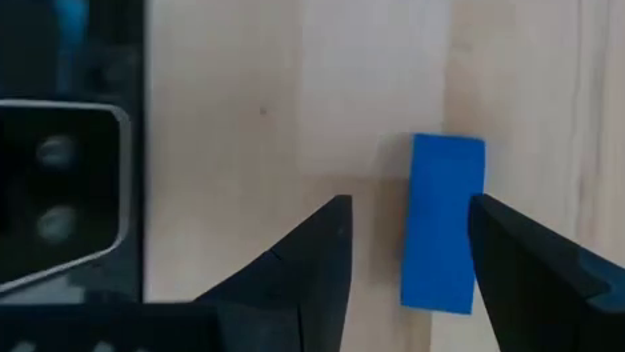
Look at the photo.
<question>Along the line the hand is pointing, how far ahead of the fingertips does the eraser lie?</question>
<answer>1.4 cm</answer>
<question>The eraser: does the gripper go up or down in its camera picture to point straight at it?</question>
<answer>down</answer>
<question>how much do we shift the wrist sideways to center the fingers on the eraser</question>
<answer>1.0 cm to the right</answer>
